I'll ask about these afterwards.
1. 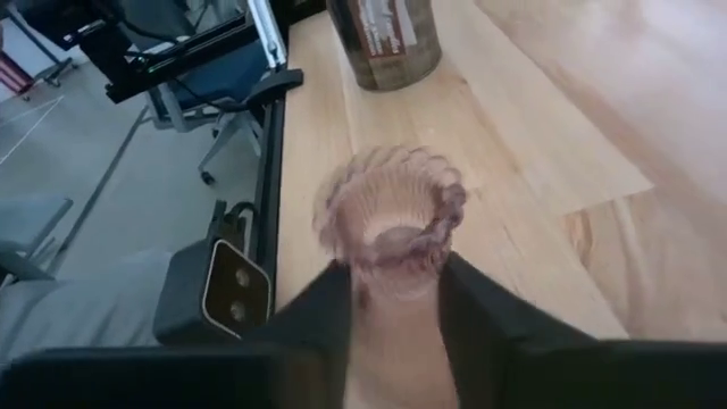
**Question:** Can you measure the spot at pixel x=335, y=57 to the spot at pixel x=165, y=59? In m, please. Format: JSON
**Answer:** {"answer_m": 0.296}

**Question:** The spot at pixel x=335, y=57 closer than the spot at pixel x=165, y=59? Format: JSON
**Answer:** {"answer": true}

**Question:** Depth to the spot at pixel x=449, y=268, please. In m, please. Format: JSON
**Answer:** {"answer_m": 0.095}

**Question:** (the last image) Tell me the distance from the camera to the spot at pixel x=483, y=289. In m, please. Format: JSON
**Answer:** {"answer_m": 0.080}

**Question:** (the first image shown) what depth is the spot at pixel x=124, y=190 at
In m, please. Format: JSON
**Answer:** {"answer_m": 2.165}

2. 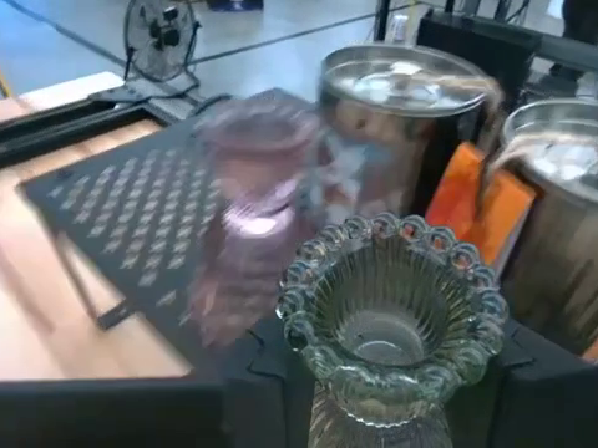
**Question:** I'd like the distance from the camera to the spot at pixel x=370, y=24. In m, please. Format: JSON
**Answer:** {"answer_m": 3.761}

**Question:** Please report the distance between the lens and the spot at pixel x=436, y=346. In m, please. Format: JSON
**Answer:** {"answer_m": 0.083}

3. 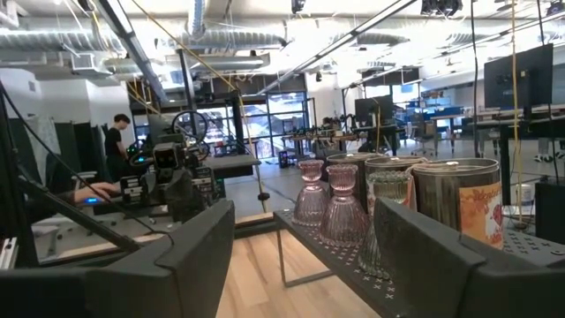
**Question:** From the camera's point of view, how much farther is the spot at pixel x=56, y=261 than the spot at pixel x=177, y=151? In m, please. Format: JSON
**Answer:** {"answer_m": 0.094}

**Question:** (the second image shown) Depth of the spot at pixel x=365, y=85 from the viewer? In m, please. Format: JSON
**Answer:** {"answer_m": 0.179}

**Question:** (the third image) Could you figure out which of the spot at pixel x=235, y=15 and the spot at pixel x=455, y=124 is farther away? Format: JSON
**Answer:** {"answer": "spot at pixel x=455, y=124"}

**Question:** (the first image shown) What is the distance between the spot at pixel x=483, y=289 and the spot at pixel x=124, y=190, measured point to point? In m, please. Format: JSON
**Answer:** {"answer_m": 2.529}

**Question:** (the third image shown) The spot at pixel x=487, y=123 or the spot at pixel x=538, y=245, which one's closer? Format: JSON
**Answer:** {"answer": "spot at pixel x=538, y=245"}

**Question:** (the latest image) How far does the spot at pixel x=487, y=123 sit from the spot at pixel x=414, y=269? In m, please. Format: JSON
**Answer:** {"answer_m": 3.060}

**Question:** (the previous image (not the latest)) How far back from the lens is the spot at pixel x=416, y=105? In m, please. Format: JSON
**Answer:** {"answer_m": 0.161}

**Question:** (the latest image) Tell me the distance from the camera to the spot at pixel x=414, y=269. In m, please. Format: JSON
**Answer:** {"answer_m": 0.080}

